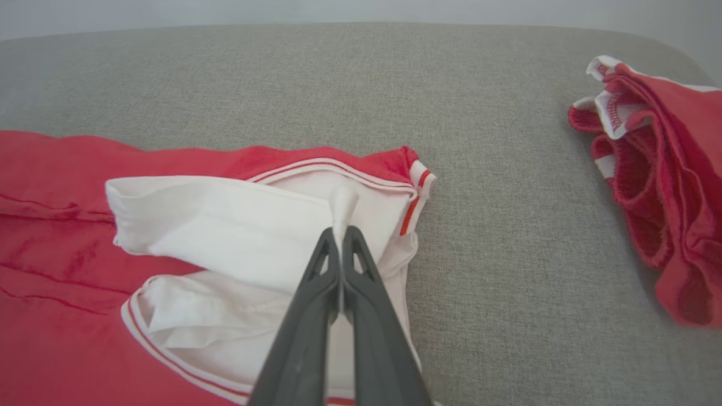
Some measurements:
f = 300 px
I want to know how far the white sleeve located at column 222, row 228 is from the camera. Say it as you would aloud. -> Fourteen centimetres
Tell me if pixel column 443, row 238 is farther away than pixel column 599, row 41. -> Nope
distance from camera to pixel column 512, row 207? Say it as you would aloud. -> Nineteen centimetres
